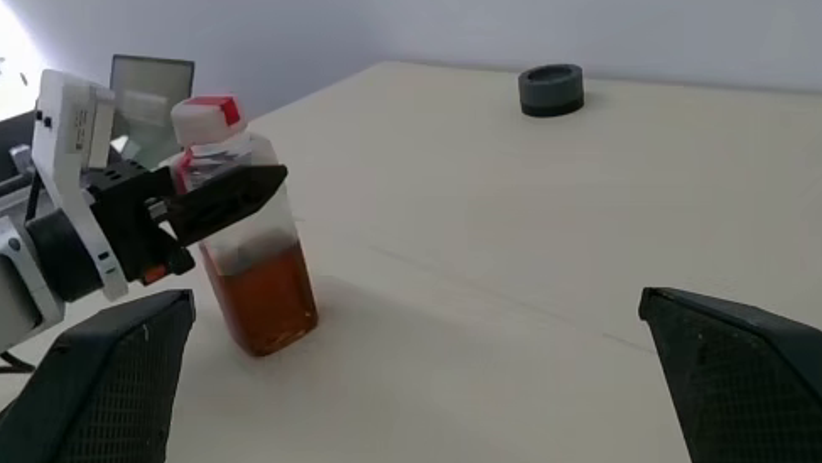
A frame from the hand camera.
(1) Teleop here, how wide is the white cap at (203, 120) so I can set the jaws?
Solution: 2.7 cm
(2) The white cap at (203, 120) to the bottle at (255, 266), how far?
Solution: 9.1 cm
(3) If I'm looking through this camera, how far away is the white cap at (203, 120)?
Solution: 37.3 cm
